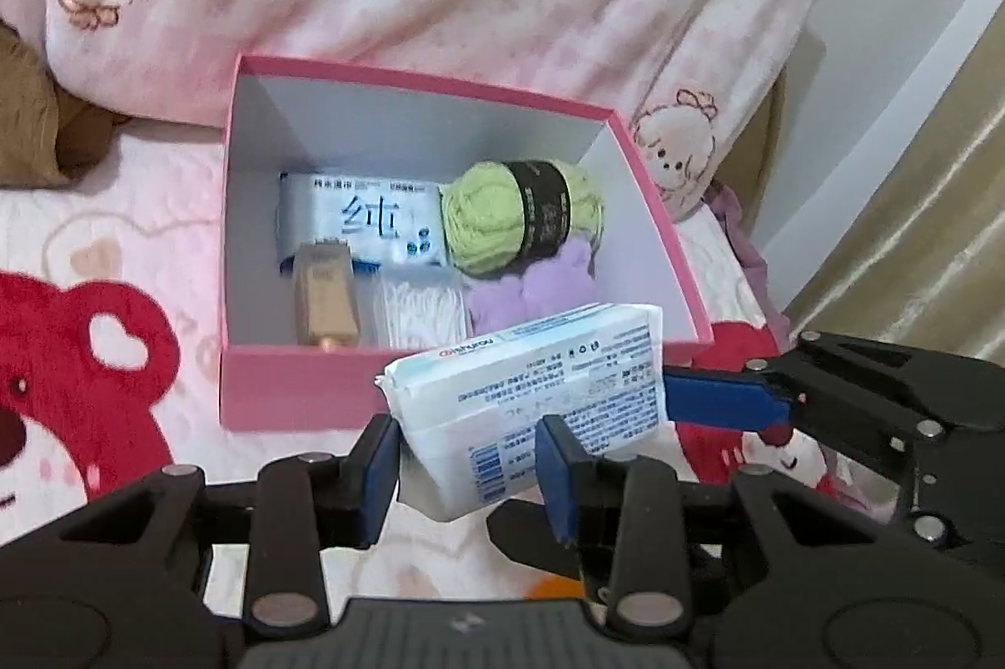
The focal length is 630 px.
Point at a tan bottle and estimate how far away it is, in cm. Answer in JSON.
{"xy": [329, 304], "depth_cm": 36.4}
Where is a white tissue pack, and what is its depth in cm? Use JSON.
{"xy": [533, 388], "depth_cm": 16.1}
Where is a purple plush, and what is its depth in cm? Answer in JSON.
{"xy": [533, 296], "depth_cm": 41.9}
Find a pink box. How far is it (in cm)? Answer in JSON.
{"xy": [308, 388], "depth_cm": 29.3}
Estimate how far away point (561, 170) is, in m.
0.444
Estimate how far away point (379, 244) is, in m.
0.420
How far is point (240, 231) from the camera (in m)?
0.404
